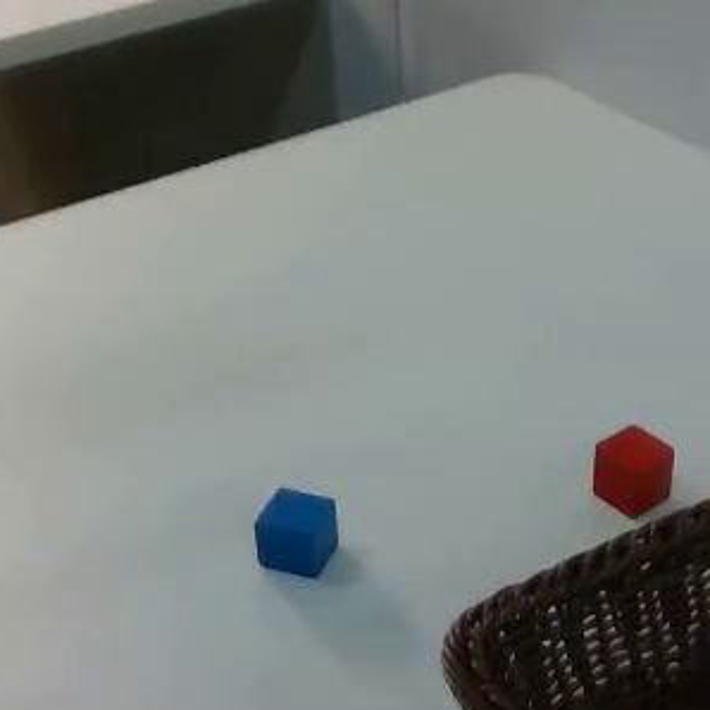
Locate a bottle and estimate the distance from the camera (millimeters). No bottle in view, so I can't say.
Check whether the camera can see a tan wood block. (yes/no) No.
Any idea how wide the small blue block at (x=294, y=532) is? 41 millimetres.
